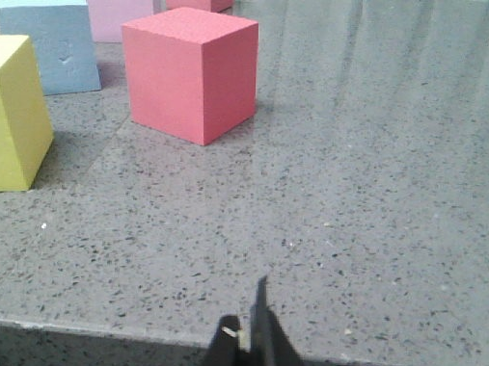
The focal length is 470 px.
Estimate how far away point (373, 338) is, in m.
0.175
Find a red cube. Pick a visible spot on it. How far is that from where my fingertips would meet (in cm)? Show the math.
Where the fingertips would meet: pixel (252, 350), depth ≈ 11.7 cm
Red cube: pixel (190, 57), depth ≈ 26.5 cm
Ahead = object depth - fingertip depth = 26.5 - 11.7 = 14.8 cm
Right of the fingertips ≈ -3.0 cm
Down from the fingertips ≈ -12.2 cm
Distance = √(ahead² + right² + down²) = √(14.8² + (-3.0)² + (-12.2)²) = 19.4 cm
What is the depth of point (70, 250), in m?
0.210
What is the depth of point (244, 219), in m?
0.232
